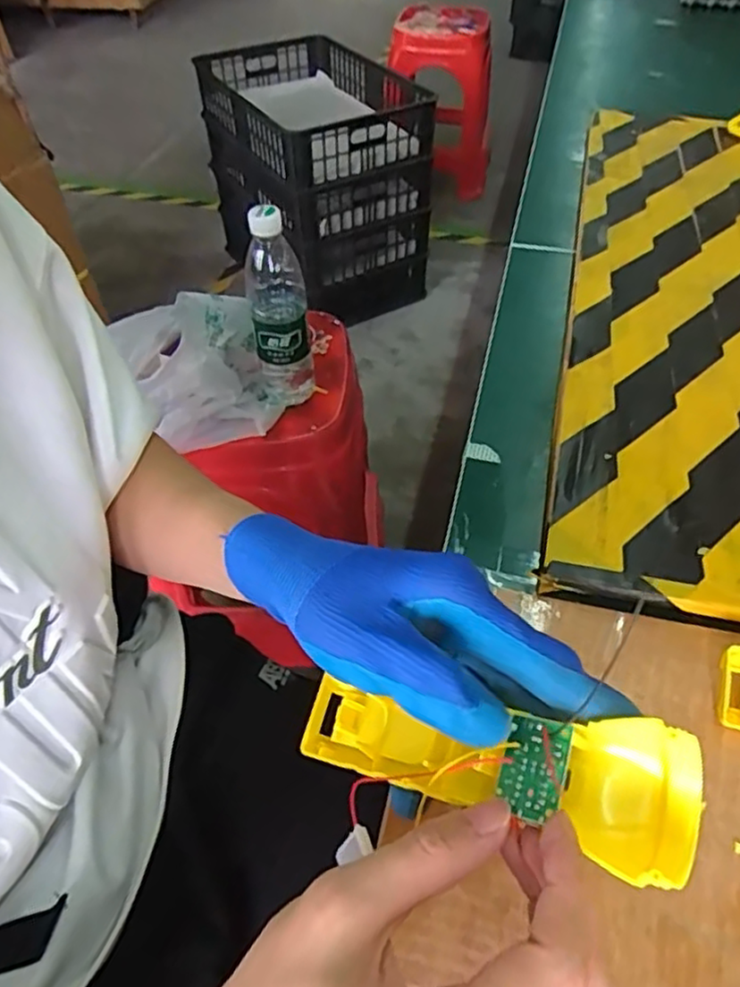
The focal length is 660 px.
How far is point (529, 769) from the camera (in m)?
0.24
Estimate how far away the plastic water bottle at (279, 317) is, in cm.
74.1
